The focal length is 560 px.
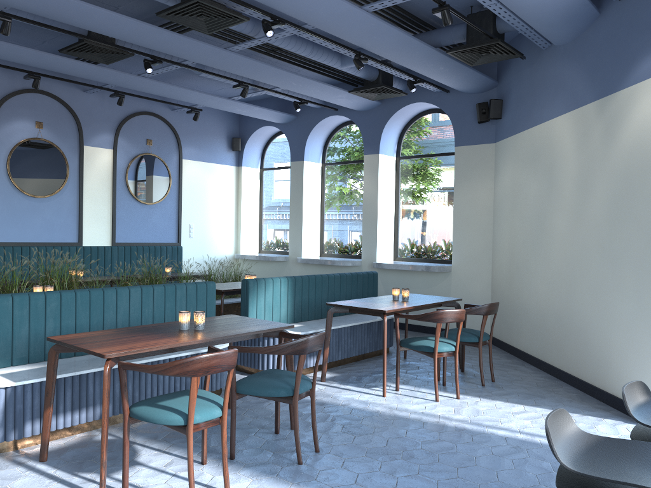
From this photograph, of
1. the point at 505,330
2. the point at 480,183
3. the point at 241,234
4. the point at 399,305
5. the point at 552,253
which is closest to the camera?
the point at 399,305

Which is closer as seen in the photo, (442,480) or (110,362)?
(110,362)

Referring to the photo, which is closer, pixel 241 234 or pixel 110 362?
pixel 110 362

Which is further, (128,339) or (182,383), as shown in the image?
(182,383)

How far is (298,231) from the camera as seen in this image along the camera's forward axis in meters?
9.88

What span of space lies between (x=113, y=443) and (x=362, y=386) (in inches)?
91.7

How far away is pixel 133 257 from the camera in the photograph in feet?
30.1

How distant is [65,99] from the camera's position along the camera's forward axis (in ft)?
27.4

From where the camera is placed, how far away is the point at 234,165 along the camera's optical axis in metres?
10.8

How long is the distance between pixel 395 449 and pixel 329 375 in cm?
194

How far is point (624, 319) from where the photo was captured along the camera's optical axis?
4.65 meters

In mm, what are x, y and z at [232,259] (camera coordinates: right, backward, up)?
(-1795, -10865, -300)

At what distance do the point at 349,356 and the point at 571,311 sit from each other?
230cm

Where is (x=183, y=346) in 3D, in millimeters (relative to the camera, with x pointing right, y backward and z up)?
(-884, -3506, -639)

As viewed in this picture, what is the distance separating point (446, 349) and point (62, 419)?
3032 millimetres

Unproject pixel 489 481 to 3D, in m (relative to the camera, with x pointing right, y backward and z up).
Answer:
(0.95, -3.27, -1.38)

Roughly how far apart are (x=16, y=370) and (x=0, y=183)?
15.9 ft

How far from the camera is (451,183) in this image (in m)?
8.52

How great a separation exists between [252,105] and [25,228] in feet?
12.6

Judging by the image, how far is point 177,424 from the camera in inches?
114

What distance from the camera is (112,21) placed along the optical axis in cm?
543

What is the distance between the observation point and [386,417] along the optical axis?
14.3 feet

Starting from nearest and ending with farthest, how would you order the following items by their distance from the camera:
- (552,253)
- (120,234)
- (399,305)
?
(399,305) < (552,253) < (120,234)
